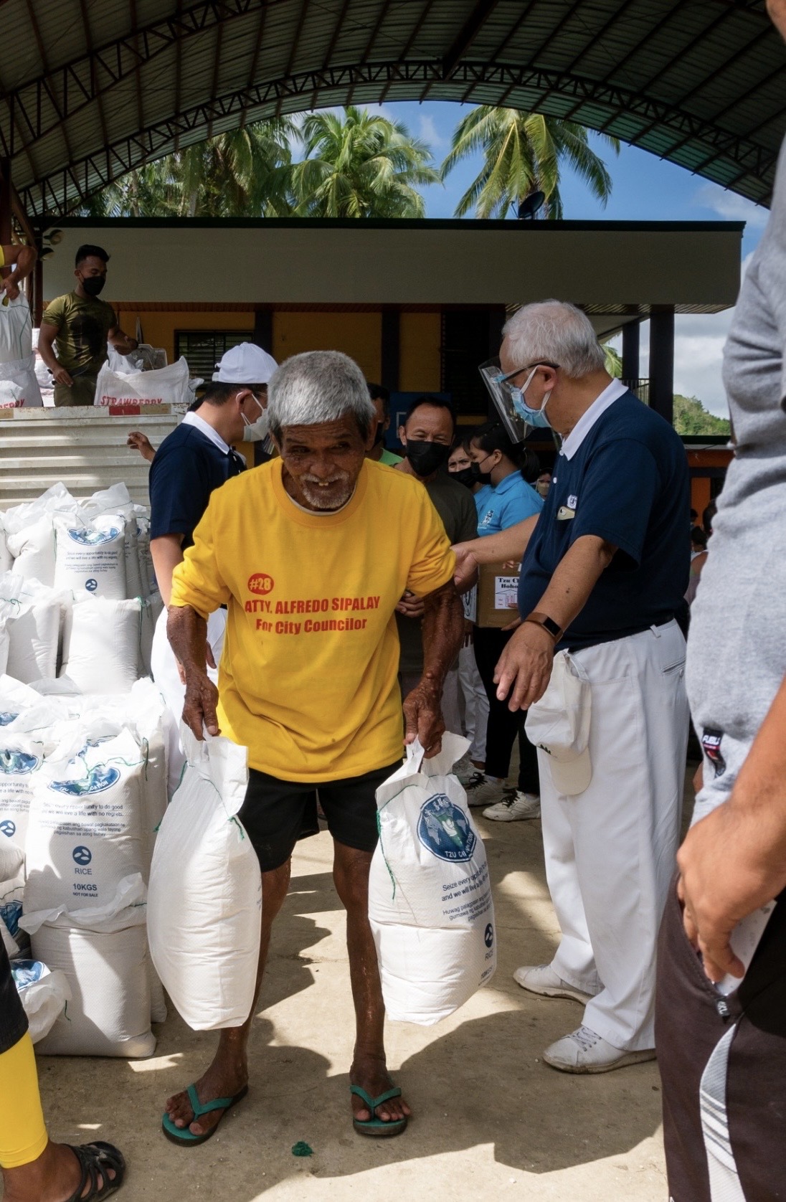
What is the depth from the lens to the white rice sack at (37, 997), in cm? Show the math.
Edges: (15, 960), (39, 1041)
Actual size across the line of sight ≈ 20.4 cm
Apparent size = √((39 − 15)² + (1041 − 960)²) = 84 px
Focal length ≈ 1060 px
Depth = focal length × actual size / apparent size = 1060 × 20.4 / 84 = 257.4 cm
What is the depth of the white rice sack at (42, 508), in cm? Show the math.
Edges: (2, 526), (75, 499)
Actual size across the line of sight ≈ 39.0 cm
Apparent size = √((75 − 2)² + (526 − 499)²) = 78 px
Depth = focal length × actual size / apparent size = 1060 × 39.0 / 78 = 530.0 cm
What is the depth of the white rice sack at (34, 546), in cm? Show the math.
Edges: (46, 513), (49, 586)
Actual size across the line of sight ≈ 35.3 cm
Apparent size = √((49 − 46)² + (586 − 513)²) = 73 px
Depth = focal length × actual size / apparent size = 1060 × 35.3 / 73 = 512.6 cm
